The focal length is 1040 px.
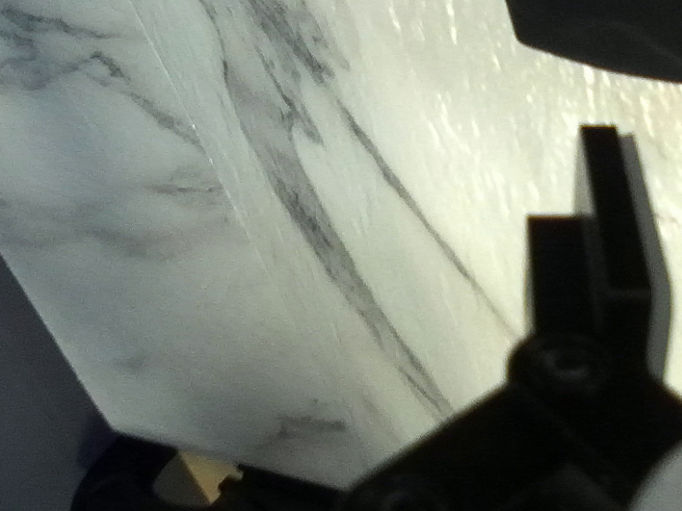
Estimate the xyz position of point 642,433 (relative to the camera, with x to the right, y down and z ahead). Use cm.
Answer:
(2.8, 1.6, 9.4)

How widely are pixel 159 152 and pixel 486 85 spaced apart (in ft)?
0.43

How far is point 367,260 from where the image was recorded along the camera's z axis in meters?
0.31

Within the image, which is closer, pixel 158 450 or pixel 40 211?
pixel 40 211

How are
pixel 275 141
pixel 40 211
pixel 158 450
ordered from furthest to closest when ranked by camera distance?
pixel 158 450 > pixel 40 211 > pixel 275 141

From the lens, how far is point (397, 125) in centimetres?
26.4

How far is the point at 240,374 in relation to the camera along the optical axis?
396 millimetres

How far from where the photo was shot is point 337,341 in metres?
0.34

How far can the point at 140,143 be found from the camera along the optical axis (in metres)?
0.34

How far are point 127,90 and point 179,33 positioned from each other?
0.04 meters

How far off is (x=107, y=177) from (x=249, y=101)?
0.292 ft

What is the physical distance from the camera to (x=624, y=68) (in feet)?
0.68

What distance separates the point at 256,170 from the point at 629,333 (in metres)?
0.21

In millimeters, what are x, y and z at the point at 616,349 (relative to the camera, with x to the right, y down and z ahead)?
(28, 10, 103)

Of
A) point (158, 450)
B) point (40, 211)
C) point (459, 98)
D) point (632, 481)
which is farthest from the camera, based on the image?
point (158, 450)

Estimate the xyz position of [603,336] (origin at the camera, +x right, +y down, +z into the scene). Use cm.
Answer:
(2.7, 0.8, 10.6)

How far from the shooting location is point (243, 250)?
1.122 feet

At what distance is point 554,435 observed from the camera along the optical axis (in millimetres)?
101

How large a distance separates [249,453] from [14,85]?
170 millimetres

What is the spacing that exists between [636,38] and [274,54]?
108 mm

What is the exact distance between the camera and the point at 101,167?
0.36 metres

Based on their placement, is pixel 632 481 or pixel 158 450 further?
pixel 158 450
